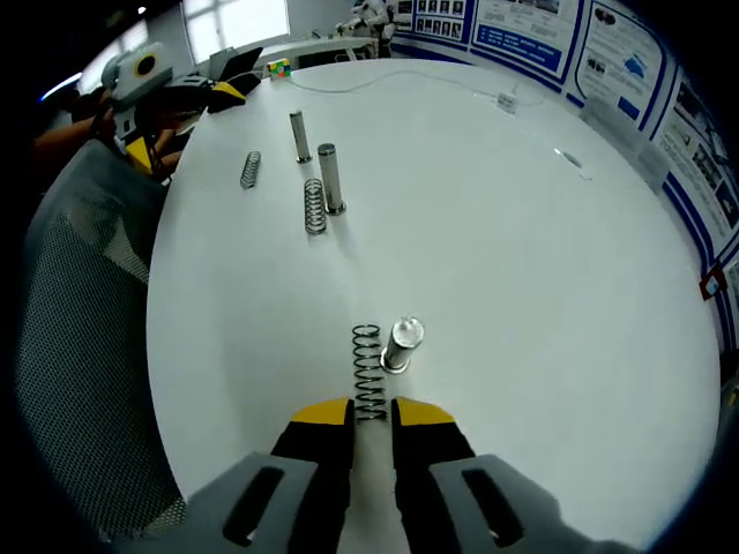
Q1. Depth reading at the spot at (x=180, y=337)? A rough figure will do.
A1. approximately 13 centimeters

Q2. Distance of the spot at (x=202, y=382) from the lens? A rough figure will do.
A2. approximately 12 centimeters

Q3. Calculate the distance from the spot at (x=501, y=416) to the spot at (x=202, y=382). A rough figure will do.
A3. approximately 19 centimeters

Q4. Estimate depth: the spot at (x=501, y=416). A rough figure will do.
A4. approximately 11 centimeters

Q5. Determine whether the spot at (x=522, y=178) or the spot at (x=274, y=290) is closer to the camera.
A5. the spot at (x=274, y=290)

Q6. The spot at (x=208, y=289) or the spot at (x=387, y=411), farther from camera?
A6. the spot at (x=208, y=289)

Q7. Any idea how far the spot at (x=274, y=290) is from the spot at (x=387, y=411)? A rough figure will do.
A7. approximately 10 centimeters

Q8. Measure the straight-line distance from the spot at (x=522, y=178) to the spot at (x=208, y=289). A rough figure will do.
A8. approximately 32 centimeters

